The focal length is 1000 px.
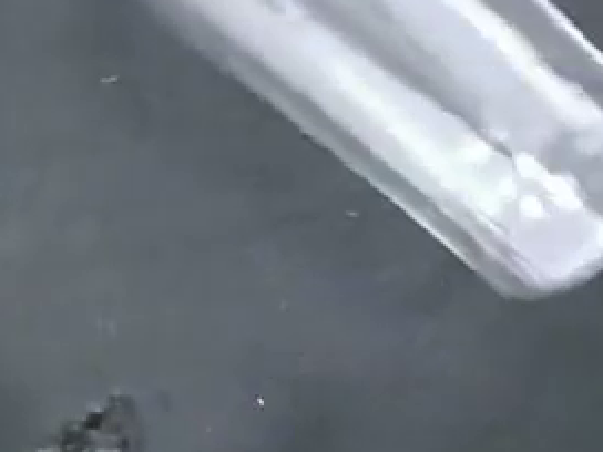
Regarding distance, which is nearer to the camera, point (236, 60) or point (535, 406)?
point (236, 60)

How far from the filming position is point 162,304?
20.8cm

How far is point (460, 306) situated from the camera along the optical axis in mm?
220

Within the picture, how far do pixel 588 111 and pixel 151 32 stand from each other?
87 millimetres

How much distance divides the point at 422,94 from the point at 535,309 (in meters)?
0.06

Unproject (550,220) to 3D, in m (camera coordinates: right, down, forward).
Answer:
(0.052, -0.001, 0.212)

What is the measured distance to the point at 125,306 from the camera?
20.7cm

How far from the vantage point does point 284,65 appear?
19.2 centimetres

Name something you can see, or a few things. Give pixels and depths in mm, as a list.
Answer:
- uncapped bottle (375, 21): 191 mm

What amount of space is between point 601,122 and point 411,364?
0.06 metres

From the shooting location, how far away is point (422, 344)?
22.2 centimetres

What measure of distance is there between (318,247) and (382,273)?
16 millimetres

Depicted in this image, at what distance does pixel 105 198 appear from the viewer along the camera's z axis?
19.8cm

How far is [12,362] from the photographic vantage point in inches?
8.18

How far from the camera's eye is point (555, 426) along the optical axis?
23.6cm

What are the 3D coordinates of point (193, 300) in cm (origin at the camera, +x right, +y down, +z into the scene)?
(-2.2, 1.6, 20.9)
